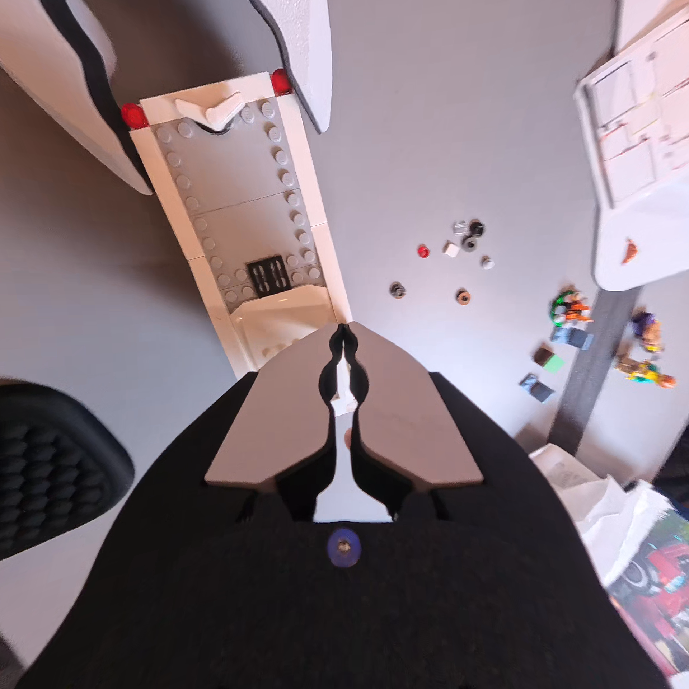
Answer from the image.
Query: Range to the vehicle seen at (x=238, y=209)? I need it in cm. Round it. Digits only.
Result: 12
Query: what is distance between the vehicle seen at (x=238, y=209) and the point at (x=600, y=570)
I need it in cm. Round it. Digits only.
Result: 38
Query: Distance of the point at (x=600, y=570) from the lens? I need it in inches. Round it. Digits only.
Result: 10
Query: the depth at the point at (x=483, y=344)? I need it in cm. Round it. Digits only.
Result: 26
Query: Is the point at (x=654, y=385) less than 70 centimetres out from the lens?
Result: yes
